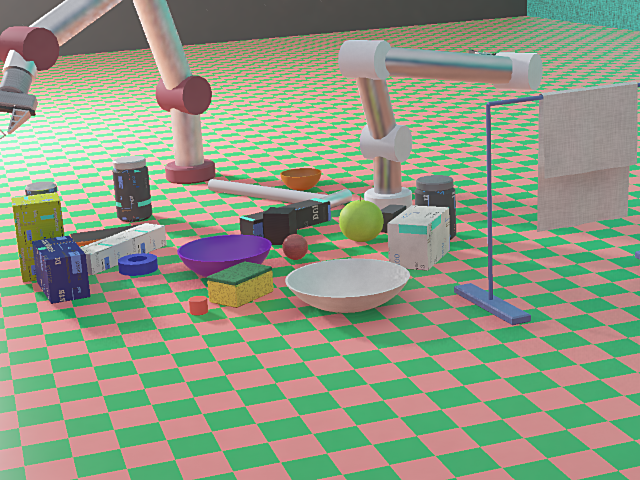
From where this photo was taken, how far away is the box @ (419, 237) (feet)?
5.8 feet
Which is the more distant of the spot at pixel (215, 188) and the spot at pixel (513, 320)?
The spot at pixel (215, 188)
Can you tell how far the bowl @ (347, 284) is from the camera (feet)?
5.6 feet
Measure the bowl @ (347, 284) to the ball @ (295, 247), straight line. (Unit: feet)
0.6 feet
